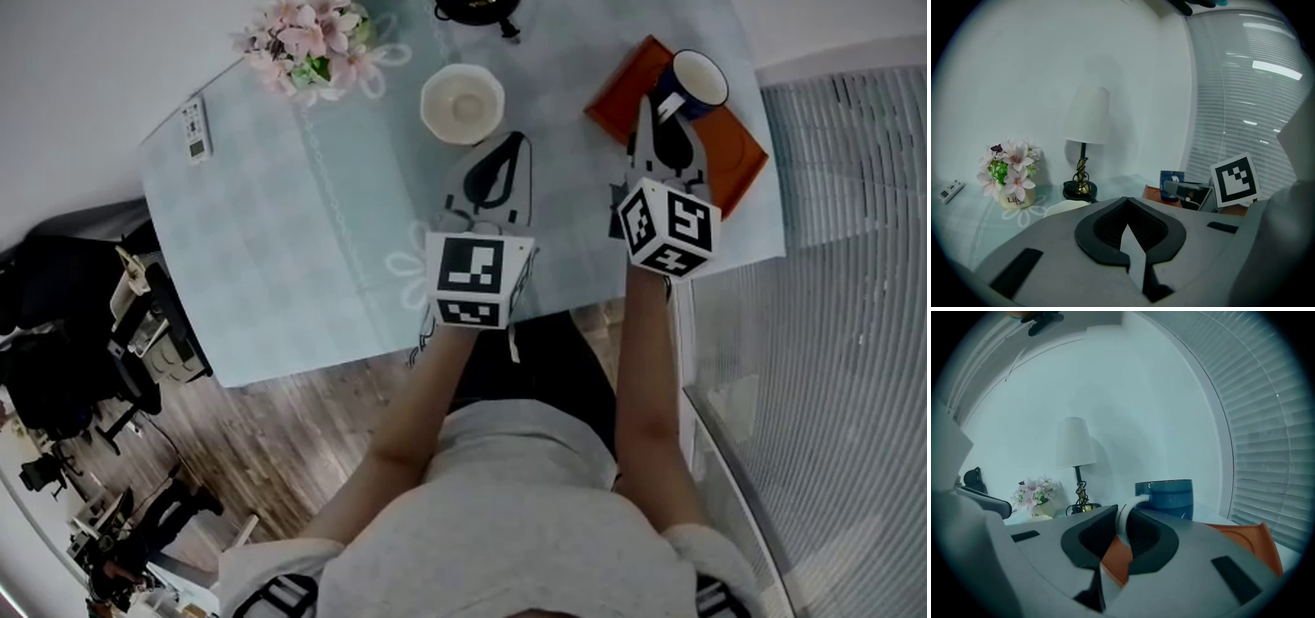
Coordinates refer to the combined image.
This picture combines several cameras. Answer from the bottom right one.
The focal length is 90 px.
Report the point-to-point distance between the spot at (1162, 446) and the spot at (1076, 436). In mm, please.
387

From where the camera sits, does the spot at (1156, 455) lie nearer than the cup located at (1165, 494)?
No

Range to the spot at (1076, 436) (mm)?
268

